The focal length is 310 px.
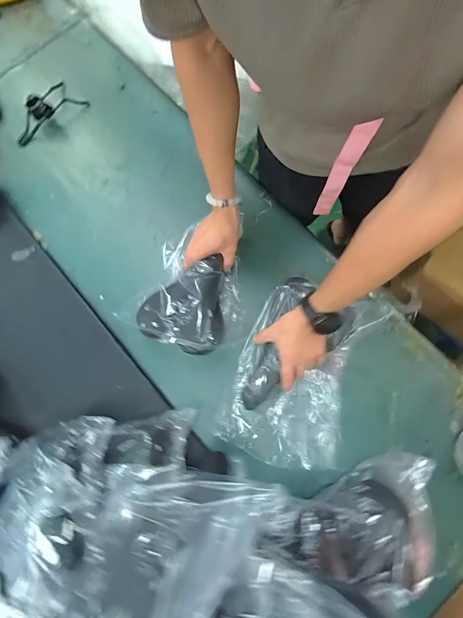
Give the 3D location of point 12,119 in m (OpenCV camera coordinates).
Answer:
(-0.519, -0.449, 0.743)

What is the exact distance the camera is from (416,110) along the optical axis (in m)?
0.346

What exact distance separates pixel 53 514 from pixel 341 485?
459 millimetres

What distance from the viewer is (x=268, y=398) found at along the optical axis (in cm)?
58.1

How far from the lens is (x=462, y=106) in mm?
256

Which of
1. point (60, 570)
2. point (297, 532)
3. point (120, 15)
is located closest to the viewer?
point (60, 570)

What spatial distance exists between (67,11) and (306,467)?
1255 millimetres

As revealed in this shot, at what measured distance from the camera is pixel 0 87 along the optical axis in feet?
2.524

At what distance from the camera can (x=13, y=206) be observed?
27.02 inches

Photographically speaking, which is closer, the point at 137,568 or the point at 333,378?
the point at 137,568

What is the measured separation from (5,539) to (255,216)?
2.202 ft

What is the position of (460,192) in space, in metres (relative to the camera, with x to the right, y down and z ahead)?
(0.212, -0.108, 0.290)

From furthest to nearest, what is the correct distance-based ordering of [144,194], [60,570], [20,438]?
[144,194] > [20,438] > [60,570]

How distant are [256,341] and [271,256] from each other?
20.5cm

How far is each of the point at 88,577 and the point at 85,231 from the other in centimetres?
59.8

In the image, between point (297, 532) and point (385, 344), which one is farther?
point (385, 344)

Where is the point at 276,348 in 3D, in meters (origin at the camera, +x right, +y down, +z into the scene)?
(0.080, 0.070, 0.558)

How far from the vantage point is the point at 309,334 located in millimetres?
514

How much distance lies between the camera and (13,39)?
2.621 feet

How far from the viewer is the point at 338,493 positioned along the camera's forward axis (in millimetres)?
558

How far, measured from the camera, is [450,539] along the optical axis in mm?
532

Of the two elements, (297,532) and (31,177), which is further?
(31,177)

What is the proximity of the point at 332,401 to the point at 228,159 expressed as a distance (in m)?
0.474
